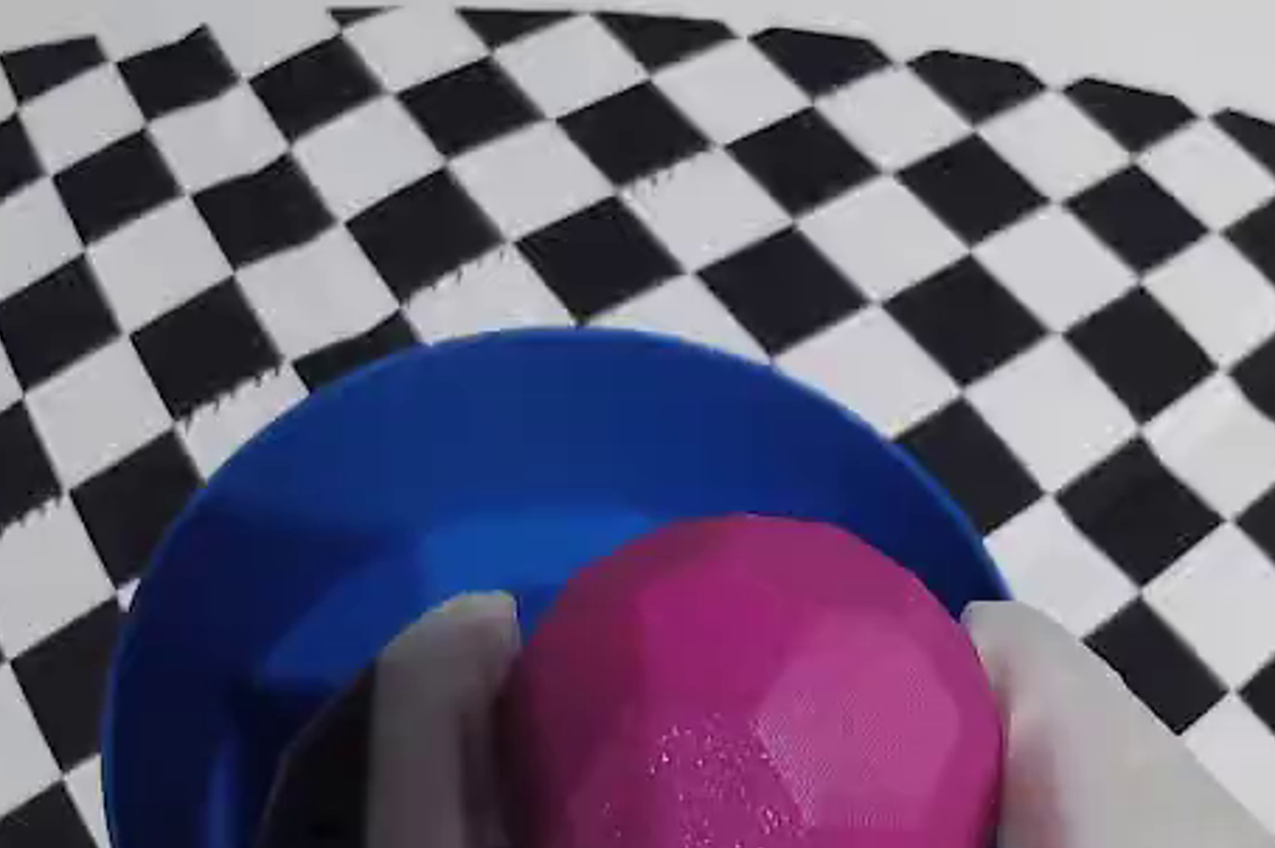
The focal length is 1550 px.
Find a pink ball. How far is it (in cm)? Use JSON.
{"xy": [754, 723], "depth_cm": 10.0}
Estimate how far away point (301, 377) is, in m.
0.22
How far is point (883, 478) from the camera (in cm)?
17.4
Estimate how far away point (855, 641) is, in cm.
10.5
